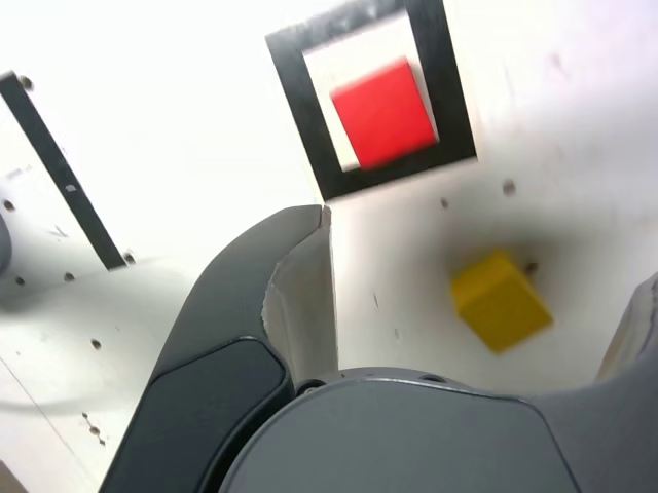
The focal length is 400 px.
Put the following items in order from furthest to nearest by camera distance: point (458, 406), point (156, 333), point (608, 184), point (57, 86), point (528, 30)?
point (156, 333)
point (57, 86)
point (608, 184)
point (528, 30)
point (458, 406)

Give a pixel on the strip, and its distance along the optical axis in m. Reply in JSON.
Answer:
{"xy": [57, 169], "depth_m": 0.290}

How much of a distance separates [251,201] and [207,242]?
0.161 feet

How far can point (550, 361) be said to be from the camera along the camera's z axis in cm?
28.2

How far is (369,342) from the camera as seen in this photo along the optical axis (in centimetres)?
30.2

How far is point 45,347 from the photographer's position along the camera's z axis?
0.37m

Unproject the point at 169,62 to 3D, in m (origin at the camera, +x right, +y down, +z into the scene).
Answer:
(-0.096, -0.114, 0.245)

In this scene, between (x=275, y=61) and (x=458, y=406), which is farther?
(x=275, y=61)

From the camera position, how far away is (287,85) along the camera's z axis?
23.8cm

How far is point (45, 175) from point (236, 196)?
5.88 inches

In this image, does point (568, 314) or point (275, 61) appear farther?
point (568, 314)

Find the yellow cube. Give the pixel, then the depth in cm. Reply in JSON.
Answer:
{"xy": [500, 302], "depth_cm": 23.2}

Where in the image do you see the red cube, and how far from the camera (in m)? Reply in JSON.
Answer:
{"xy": [384, 113], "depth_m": 0.199}

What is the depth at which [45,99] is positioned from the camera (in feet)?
0.88

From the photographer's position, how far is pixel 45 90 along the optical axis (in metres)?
0.27

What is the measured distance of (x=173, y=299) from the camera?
31.9 centimetres

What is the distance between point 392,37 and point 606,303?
0.21 meters

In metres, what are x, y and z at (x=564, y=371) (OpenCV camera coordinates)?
(0.170, 0.088, 0.283)

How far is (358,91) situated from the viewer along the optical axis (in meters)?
0.20

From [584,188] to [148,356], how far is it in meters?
0.35
